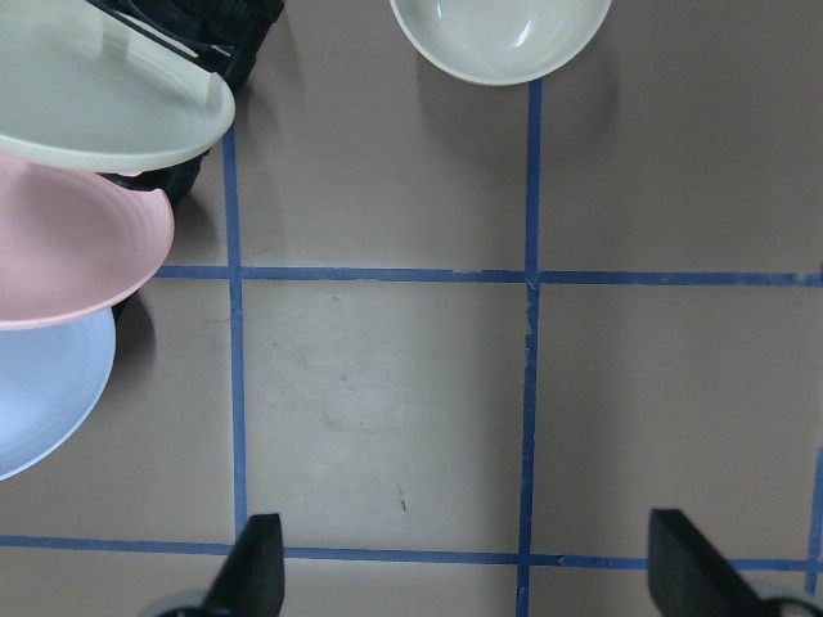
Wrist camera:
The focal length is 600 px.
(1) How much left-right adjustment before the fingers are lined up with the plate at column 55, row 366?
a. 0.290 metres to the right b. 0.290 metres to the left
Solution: b
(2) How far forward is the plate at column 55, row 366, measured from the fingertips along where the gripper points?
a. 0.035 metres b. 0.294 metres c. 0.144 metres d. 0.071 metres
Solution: b
